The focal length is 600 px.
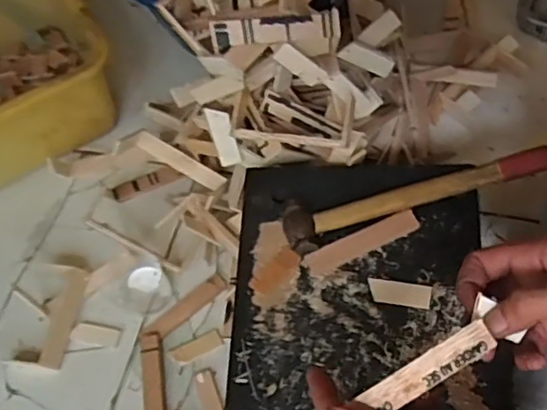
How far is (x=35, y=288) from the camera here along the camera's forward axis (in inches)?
26.66

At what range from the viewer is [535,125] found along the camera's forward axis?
0.69 meters

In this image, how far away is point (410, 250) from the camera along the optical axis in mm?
488

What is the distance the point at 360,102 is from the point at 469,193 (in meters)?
0.14

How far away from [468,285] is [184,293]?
1.193 feet

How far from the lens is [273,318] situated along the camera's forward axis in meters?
0.48

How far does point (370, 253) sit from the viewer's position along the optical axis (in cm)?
49.3

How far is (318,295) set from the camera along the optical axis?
0.48 metres

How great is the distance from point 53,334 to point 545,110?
596mm

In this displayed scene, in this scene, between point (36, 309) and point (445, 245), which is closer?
point (445, 245)

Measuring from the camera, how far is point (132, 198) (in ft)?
2.35

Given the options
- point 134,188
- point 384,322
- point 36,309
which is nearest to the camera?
point 384,322

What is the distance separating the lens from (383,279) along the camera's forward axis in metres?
0.48

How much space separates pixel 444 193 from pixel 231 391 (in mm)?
236

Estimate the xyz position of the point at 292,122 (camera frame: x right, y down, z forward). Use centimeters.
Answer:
(2.1, -7.5, 58.4)

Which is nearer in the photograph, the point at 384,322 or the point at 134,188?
the point at 384,322

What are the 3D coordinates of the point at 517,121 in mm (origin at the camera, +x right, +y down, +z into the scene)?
(289, -101, 695)

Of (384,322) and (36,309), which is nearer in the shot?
(384,322)

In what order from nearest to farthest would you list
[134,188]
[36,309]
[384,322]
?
[384,322]
[36,309]
[134,188]

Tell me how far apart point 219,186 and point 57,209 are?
191mm

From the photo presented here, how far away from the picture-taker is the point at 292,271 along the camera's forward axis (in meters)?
0.50

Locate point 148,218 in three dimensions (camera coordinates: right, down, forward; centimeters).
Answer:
(-12.9, 1.9, 69.9)

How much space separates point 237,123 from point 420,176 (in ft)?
0.57
